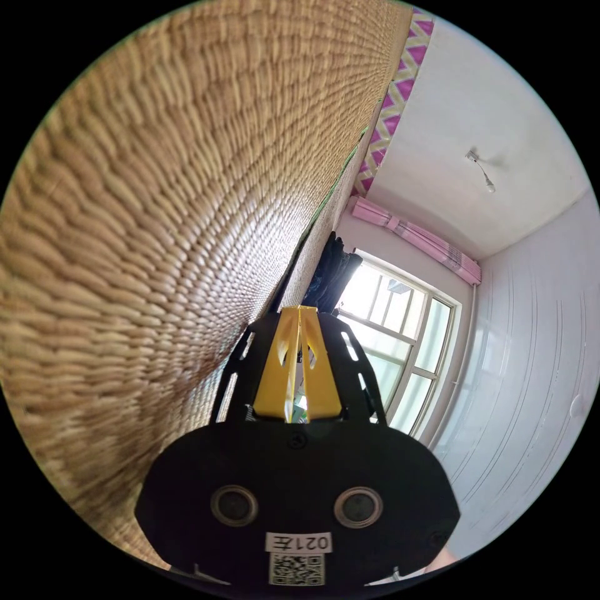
Operator: Which has more distance from the camera: the spot at (394, 384) or the spot at (440, 185)?
A. the spot at (394, 384) B. the spot at (440, 185)
Robot: A
Operator: The spot at (377, 304) is how far from the spot at (397, 259)?
A. 3 ft B. 7 ft
Robot: A
Operator: Let me know the depth of the spot at (367, 300).
A. 10 ft B. 5 ft C. 3 ft D. 19 ft
Robot: A
Operator: the camera and the spot at (397, 259) more than 5.8 ft apart?
A. Yes B. No
Robot: A
